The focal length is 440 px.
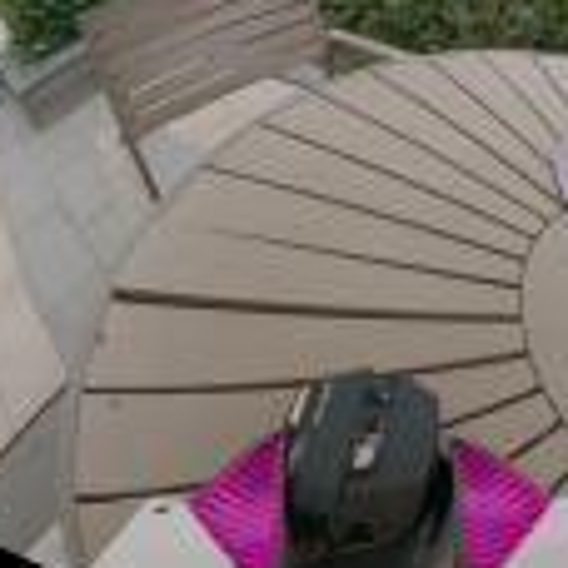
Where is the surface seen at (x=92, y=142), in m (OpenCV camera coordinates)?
(-1.084, -0.746, 2.127)

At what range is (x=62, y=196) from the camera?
186.9 centimetres

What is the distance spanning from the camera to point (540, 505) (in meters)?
0.09

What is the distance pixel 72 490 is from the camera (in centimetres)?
21.9

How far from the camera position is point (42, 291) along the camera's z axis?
1511 mm

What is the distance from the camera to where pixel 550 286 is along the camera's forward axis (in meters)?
0.24

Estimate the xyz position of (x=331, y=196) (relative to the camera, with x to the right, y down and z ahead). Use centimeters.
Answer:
(3.5, -6.6, 32.5)

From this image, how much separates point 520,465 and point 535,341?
0.08 metres

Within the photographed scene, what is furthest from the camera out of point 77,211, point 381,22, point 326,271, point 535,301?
point 381,22

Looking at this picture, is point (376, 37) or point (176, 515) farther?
point (376, 37)

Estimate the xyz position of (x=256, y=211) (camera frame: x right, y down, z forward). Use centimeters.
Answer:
(-2.2, -5.5, 33.0)

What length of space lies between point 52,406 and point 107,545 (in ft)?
4.09

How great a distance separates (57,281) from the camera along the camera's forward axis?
152.4 cm

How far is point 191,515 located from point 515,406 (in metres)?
0.18

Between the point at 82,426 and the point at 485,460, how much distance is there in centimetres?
23.6

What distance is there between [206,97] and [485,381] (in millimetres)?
778

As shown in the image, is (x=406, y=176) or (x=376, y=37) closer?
(x=406, y=176)

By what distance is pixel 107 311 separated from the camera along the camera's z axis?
300 mm

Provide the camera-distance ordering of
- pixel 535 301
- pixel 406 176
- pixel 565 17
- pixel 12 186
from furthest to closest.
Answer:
pixel 12 186 → pixel 565 17 → pixel 406 176 → pixel 535 301

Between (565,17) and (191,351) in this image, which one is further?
(565,17)

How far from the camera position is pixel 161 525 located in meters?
0.09

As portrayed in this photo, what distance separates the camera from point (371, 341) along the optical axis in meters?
0.24

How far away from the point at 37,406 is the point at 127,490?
1.27m
